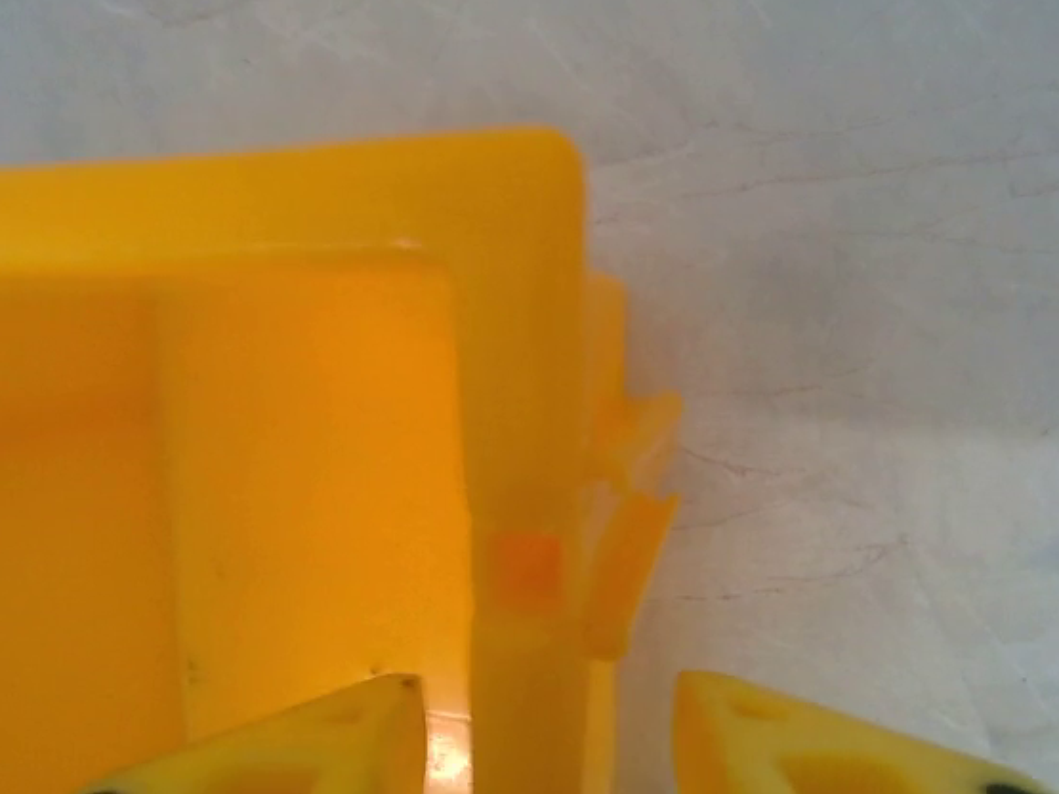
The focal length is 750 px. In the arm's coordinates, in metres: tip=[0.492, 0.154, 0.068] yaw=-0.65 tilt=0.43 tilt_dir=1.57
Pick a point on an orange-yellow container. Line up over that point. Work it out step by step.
Orange-yellow container: pixel (287, 428)
Spot straight below the gripper: (546, 712)
Offset right in the image ≈ -0.067 m
Offset up in the image ≈ 0.028 m
Image right, in the arm's axes = (cos(yaw), sin(yaw)) = (cos(-0.65), sin(-0.65)) = (0.796, -0.605)
Image up, in the arm's axes = (-sin(yaw), cos(yaw)) = (0.605, 0.796)
Move = offset right × image right + offset up × image up = -0.067 × (0.796, -0.605) + 0.028 × (0.605, 0.796) = (-0.036, 0.063) m
New position = tip + move = (0.492, 0.154) + (-0.036, 0.063) = (0.456, 0.217) m
Distance to move = √((-0.036)² + 0.063²) = 0.073 m
Already lined up (within 0.02 m)? 0.073 ≥ 0.02, so no
